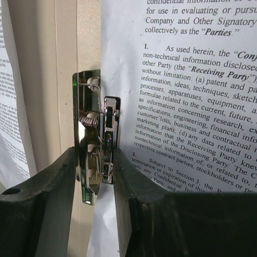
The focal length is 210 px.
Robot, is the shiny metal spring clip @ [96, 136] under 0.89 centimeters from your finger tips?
no
